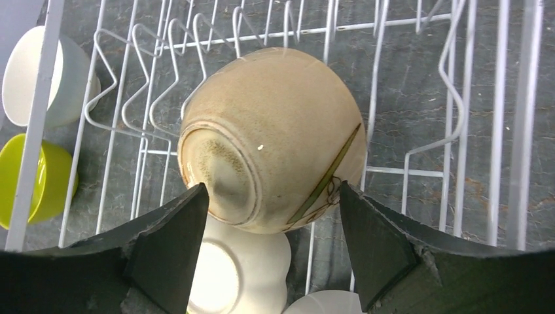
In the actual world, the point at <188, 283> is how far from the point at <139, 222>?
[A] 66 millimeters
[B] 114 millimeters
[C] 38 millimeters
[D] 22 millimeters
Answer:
[C]
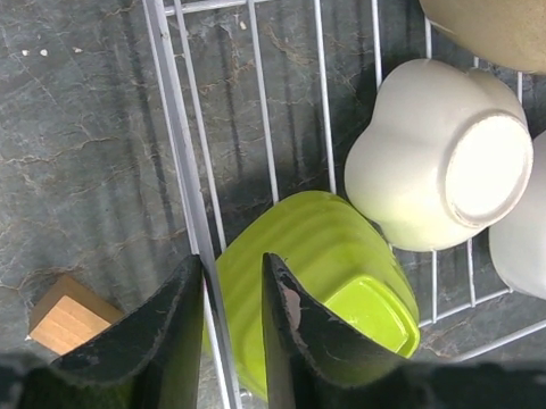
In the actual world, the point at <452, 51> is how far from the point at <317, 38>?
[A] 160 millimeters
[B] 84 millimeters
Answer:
[B]
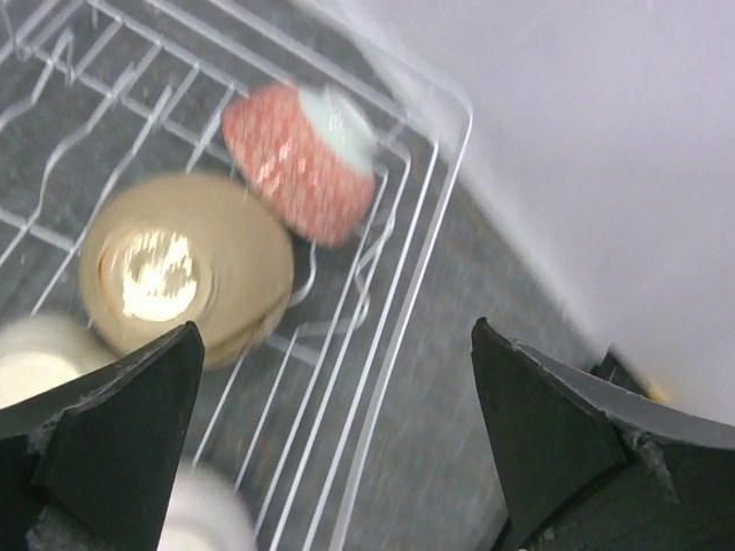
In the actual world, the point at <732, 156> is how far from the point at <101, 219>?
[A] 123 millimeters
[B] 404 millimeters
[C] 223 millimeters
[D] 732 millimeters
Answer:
[B]
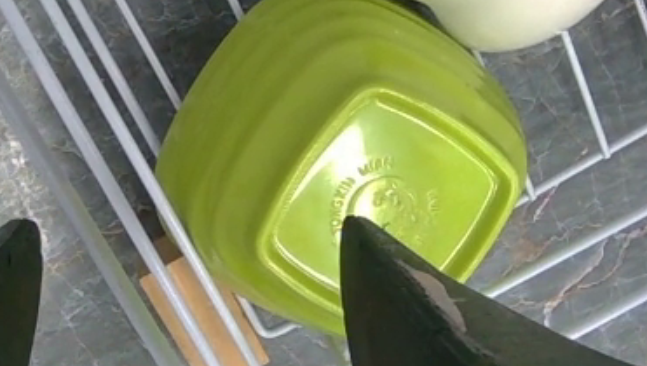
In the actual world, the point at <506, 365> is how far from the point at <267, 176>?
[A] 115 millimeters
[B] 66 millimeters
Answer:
[A]
